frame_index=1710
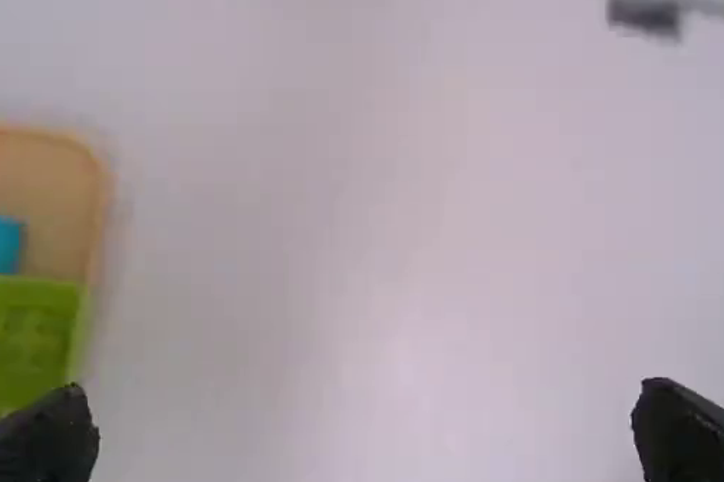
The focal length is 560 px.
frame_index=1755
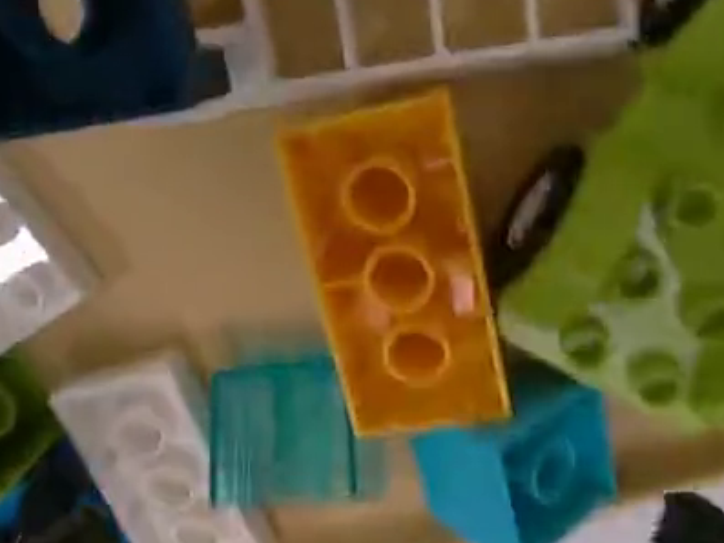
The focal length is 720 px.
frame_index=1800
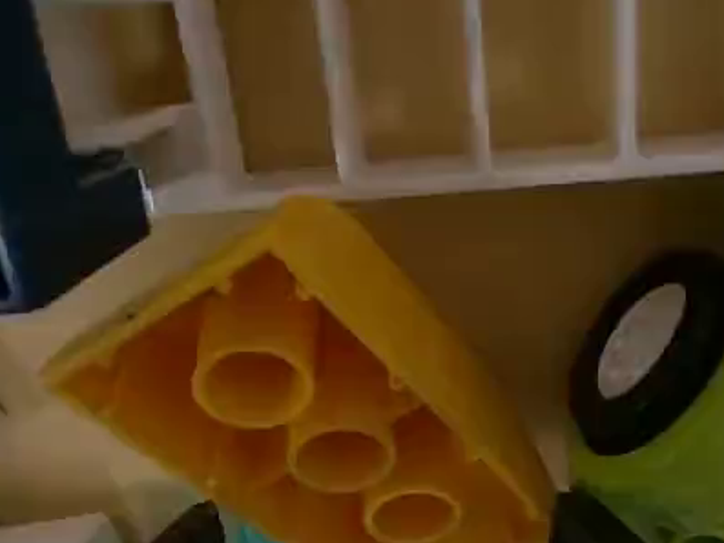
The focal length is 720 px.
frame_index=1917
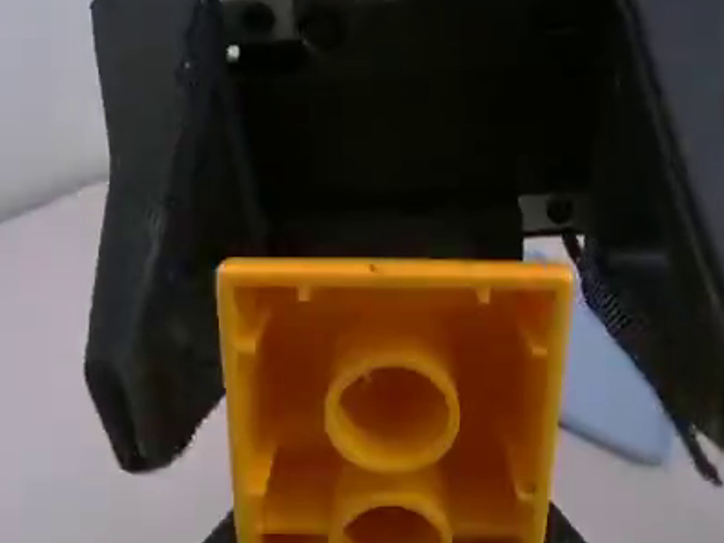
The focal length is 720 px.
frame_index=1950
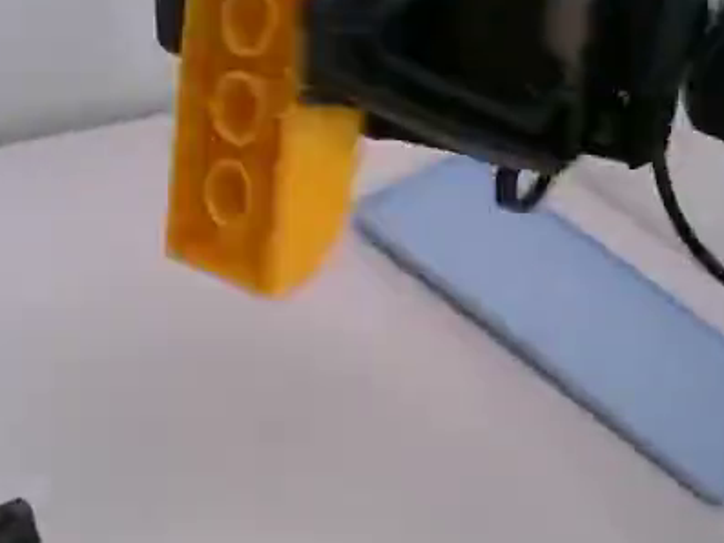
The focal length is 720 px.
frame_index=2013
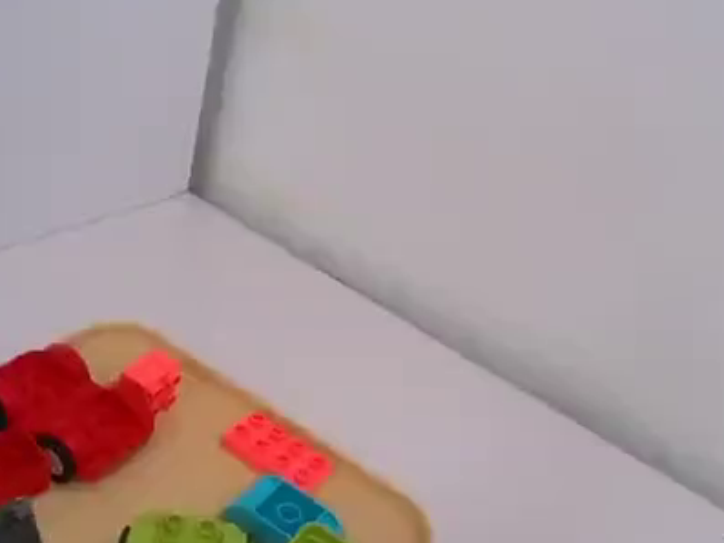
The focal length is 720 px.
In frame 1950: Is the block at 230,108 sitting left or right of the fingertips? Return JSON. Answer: {"result": "left"}
